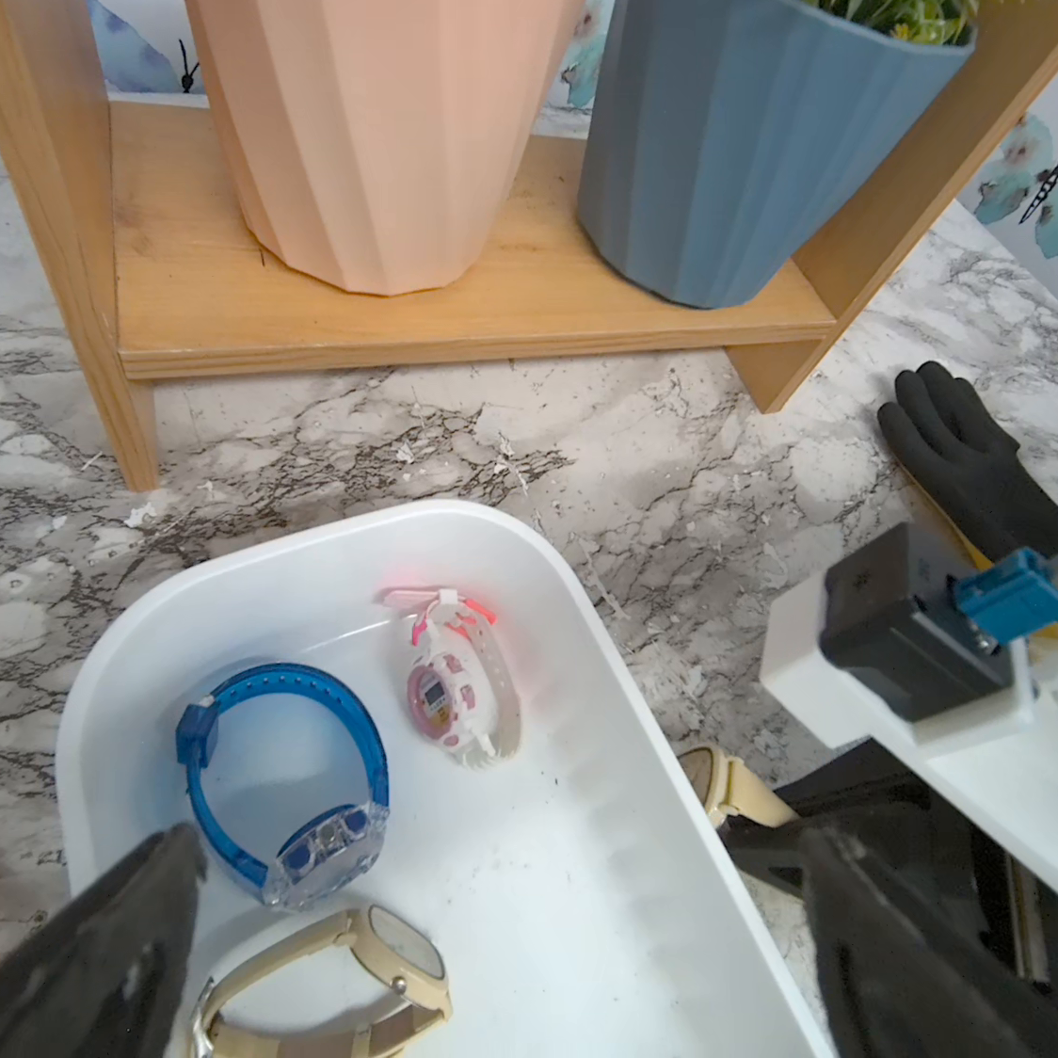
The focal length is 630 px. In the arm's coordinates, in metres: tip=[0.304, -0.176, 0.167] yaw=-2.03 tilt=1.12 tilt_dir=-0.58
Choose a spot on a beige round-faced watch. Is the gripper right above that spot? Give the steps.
Beige round-faced watch: at (389, 946)
Where the gripper would land: (396, 934)
Gap right in the image ≈ -0.002 m
Gap up in the image ≈ -0.002 m
Image right, in the arm's axes = (cos(yaw), sin(yaw)) = (cos(-2.03), sin(-2.03)) = (-0.443, -0.896)
Image up, in the arm's axes = (-sin(yaw), cos(yaw)) = (0.896, -0.443)
Move = gap right × image right + gap up × image up = -0.002 × (-0.443, -0.896) + (-0.002) × (0.896, -0.443) = (-0.001, 0.003) m
Goal = tip + move = (0.304, -0.176) + (-0.001, 0.003) = (0.303, -0.173) m
Length of the move = √((-0.001)² + 0.003²) = 0.003 m
Lined up (within 0.02 m)? 0.003 < 0.02, so yes
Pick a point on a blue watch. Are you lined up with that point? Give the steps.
Blue watch: at (327, 856)
Where the gripper would land: (396, 934)
Gap right in the image ≈ -0.025 m
Gap up in the image ≈ 0.018 m
Image right, in the arm's axes = (cos(yaw), sin(yaw)) = (cos(-2.03), sin(-2.03)) = (-0.443, -0.896)
Image up, in the arm's axes = (-sin(yaw), cos(yaw)) = (0.896, -0.443)
Move = gap right × image right + gap up × image up = -0.025 × (-0.443, -0.896) + 0.018 × (0.896, -0.443) = (0.027, 0.014) m
Goal = tip + move = (0.304, -0.176) + (0.027, 0.014) = (0.331, -0.162) m
Length of the move = √(0.027² + 0.014²) = 0.030 m
Lined up (within 0.02 m)? 0.030 ≥ 0.02, so no
